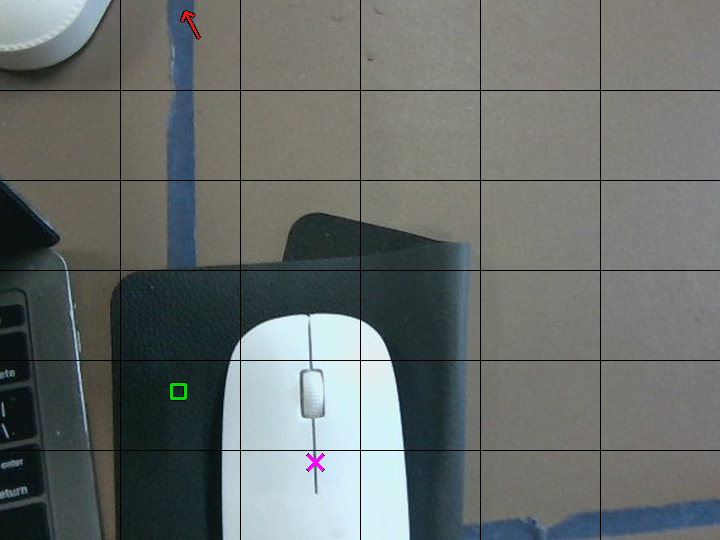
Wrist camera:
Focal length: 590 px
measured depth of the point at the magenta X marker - 7.6 inches
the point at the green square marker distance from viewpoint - 8.1 inches
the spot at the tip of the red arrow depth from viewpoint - 9.1 inches
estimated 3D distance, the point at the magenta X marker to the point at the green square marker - 2.1 inches
